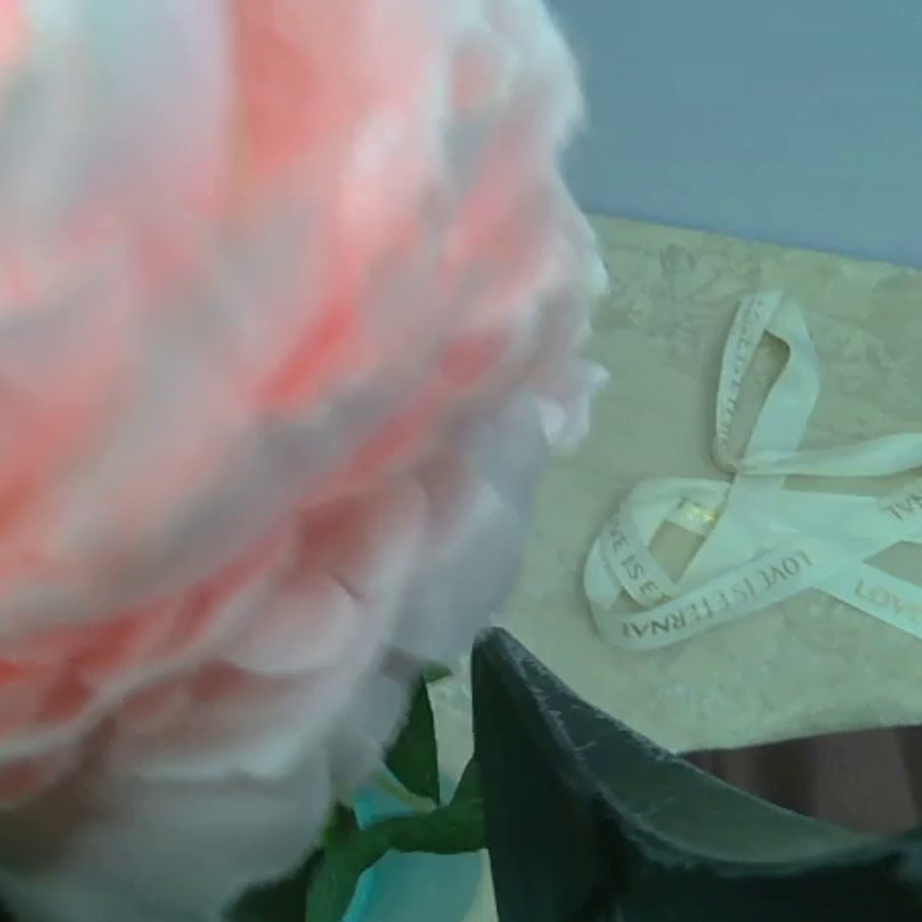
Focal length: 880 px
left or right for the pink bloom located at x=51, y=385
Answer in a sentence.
Compared with the jaws, the pink bloom located at x=51, y=385 is off to the left.
